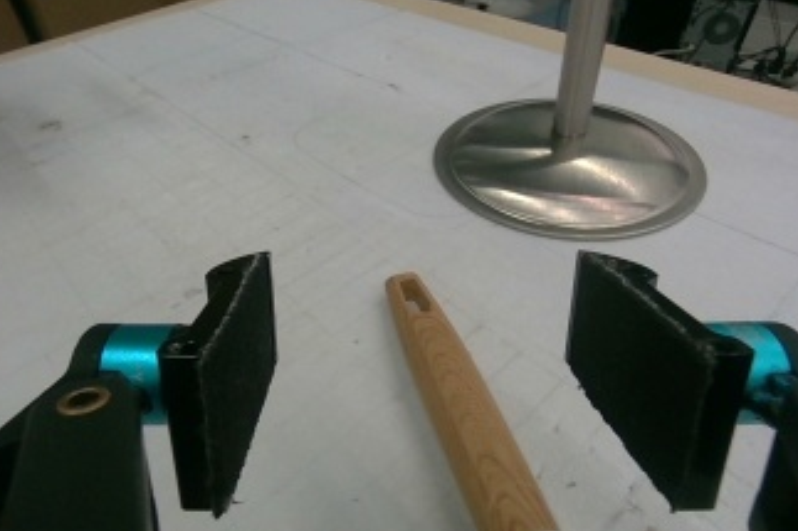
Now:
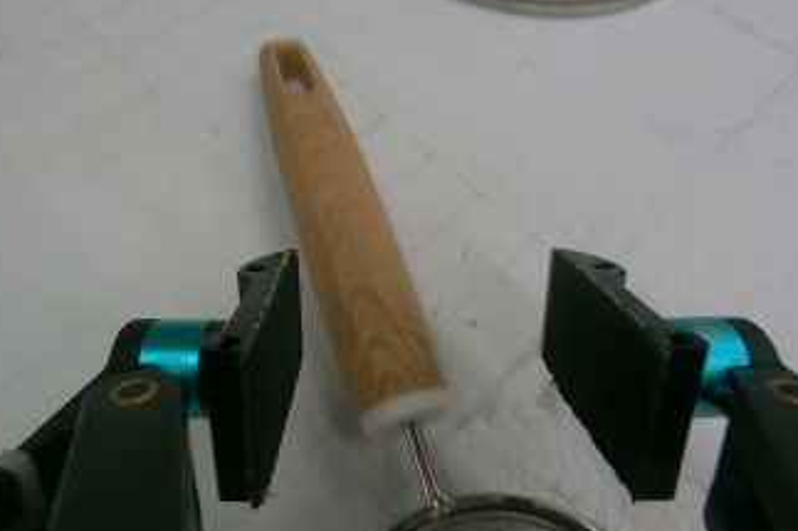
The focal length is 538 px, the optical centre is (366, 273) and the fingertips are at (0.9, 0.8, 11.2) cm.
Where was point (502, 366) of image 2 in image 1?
[601, 520]
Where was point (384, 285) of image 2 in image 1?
[501, 451]
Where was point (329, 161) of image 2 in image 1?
[449, 361]
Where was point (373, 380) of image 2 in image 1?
[503, 525]
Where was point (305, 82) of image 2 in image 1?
[420, 303]
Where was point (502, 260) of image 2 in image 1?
[588, 432]
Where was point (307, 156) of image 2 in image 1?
[433, 358]
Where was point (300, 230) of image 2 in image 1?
[431, 413]
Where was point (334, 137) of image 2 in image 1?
[450, 342]
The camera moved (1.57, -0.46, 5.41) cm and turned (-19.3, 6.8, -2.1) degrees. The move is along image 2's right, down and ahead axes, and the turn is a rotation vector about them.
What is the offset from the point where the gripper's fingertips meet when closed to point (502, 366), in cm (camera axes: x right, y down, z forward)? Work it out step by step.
Same point in image 1: (601, 520)
Lens distortion: small
Corrected for the turn = (601, 520) rotated by (19.3, -6.8, 2.1) degrees = (506, 324)
Disparity in y = 324 - 366 = -42 px
Pixels from centre = 324 - 273 = 51 px
Depth = (focal length · move down - pixels from centre · move ahead) / disparity = (538 · (-0.46) - 51 · 5.41) / (-42) = (-247.48 - 275.91) / (-42) = -523.39 / (-42) = 12.5 cm
Right of the camera = (x - centre x) · depth / focal length = (502 - 366) · 12.5 / 538 = 3.2 cm
Down from the camera = (y - centre y) · depth / focal length = (366 - 273) · 12.5 / 538 = 2.2 cm
From the fingertips = (right, down, depth) - fingertips = (3.2, 2.2, 12.5) - (0.9, 0.8, 11.2) = (2.3, 1.4, 1.3) cm
Is that point where the fingertips would close? maybe
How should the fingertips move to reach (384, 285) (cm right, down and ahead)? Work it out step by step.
Same point in image 1: (501, 451)
Lens distortion: small
Corrected for the turn = (501, 451) rotated by (19.3, -6.8, 2.1) degrees = (426, 265)
Disparity in x = 426 - 384 = 42 px
Pixels from centre = 426 - 366 = 60 px
Depth = (focal length · move right - pixels from centre · move ahead) / disparity = (538 · 1.57 - 60 · 5.41) / 42 = (844.66 - 324.6) / 42 = 520.06 / 42 = 12.4 cm
Right of the camera = (x - centre x) · depth / focal length = (384 - 366) · 12.4 / 538 = 0.4 cm
Down from the camera = (y - centre y) · depth / focal length = (285 - 273) · 12.4 / 538 = 0.3 cm
From the fingertips = (right, down, depth) - fingertips = (0.4, 0.3, 12.4) - (0.9, 0.8, 11.2) = (-0.5, -0.5, 1.2) cm
Is that point where the fingertips would close? maybe
